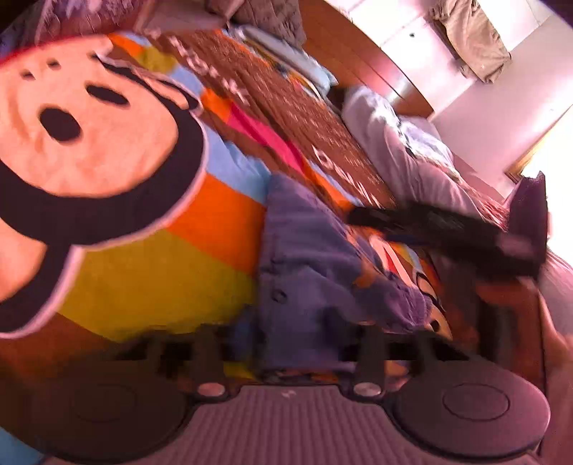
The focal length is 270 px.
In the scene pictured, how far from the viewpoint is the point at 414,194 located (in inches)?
30.65

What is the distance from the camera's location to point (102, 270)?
10.8cm

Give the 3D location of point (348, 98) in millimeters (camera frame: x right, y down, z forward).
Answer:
(335, -852, 1324)

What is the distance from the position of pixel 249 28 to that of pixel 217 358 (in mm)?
1474

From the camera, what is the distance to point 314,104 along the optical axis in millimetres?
1006

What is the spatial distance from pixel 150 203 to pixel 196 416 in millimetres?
143

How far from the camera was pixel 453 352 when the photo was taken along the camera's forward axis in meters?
0.074

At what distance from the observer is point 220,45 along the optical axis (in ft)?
2.040

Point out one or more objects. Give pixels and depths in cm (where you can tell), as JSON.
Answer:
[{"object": "pale pillow", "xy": [405, 150]}, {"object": "bedspread", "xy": [154, 272], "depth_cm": 13.3}, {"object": "pants", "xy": [304, 265]}]

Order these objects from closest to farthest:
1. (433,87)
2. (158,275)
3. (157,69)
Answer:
(158,275), (157,69), (433,87)

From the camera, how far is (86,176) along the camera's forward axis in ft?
0.403

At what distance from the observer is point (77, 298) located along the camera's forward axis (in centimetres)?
9.1

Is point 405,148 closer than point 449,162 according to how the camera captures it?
Yes

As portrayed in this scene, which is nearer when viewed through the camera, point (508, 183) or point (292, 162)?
point (292, 162)

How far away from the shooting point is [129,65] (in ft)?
0.723

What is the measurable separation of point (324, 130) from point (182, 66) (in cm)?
51.8

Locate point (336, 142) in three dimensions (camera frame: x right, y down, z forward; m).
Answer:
(0.139, -0.315, 0.746)

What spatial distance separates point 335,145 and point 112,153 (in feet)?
2.153
